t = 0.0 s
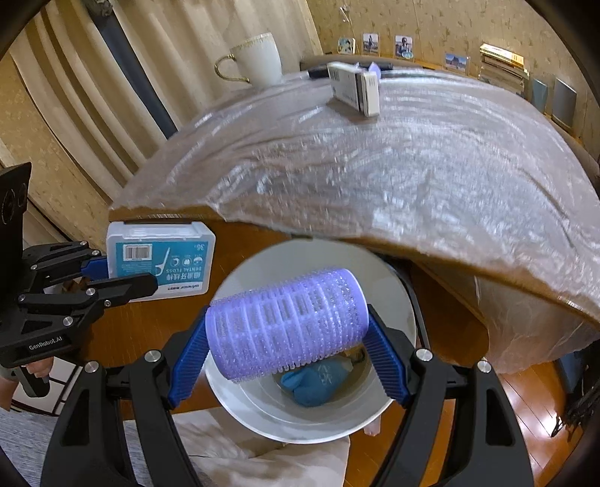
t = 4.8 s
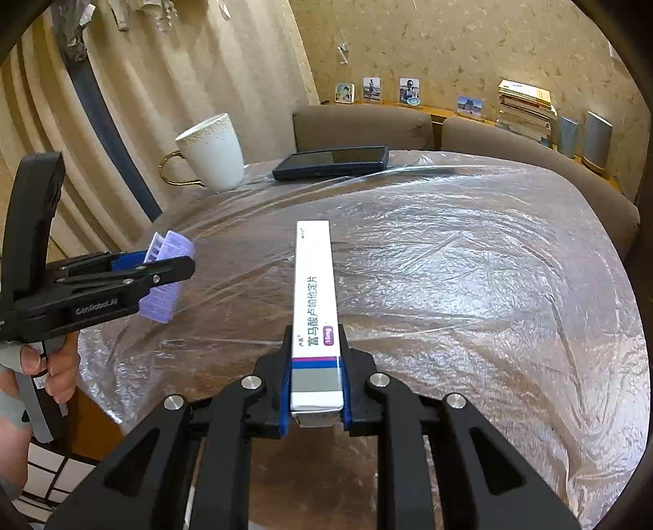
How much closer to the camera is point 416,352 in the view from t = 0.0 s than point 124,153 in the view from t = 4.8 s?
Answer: 789 mm
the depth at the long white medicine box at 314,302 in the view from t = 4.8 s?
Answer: 115 mm
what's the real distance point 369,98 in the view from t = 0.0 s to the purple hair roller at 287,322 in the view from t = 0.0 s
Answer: 244 mm
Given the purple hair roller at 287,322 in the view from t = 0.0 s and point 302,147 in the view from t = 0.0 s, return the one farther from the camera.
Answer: Point 302,147 in the view from t = 0.0 s
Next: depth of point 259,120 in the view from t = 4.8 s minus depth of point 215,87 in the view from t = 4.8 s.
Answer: 272 mm
